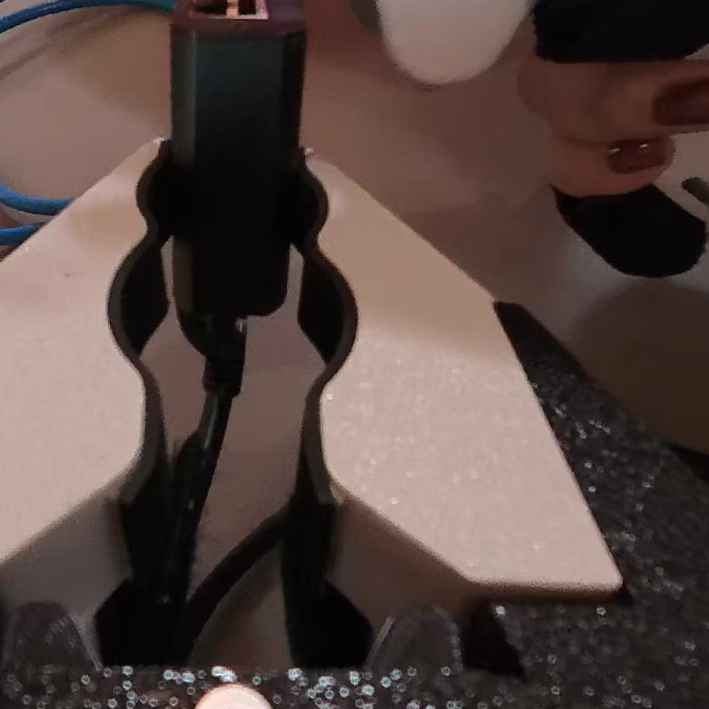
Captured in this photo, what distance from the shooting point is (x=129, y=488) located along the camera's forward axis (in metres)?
0.071

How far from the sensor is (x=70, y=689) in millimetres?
54

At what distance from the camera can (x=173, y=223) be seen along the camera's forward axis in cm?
12.2

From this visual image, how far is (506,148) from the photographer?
0.241 m

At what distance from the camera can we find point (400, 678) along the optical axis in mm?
59

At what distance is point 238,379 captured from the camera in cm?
14.1

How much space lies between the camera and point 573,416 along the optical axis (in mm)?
87

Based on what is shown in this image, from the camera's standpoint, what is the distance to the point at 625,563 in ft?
0.243
